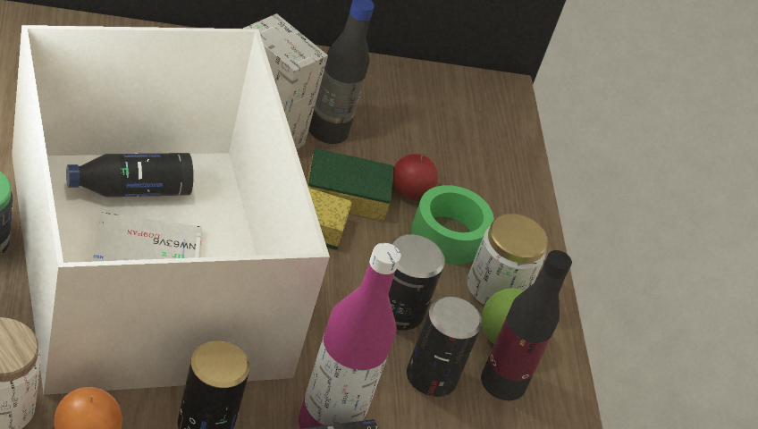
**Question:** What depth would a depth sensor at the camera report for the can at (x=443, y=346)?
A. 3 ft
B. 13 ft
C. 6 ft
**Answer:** C. 6 ft

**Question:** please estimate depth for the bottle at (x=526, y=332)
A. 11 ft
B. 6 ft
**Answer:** B. 6 ft

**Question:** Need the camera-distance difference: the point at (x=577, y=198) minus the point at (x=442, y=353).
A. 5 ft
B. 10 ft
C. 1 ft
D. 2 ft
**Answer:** A. 5 ft

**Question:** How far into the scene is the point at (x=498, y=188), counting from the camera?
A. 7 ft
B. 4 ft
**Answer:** A. 7 ft

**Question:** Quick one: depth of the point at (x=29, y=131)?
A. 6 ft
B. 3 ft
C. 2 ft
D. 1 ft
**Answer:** A. 6 ft

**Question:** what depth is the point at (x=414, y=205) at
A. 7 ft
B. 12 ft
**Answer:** A. 7 ft

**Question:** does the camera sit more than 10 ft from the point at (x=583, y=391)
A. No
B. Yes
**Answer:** A. No

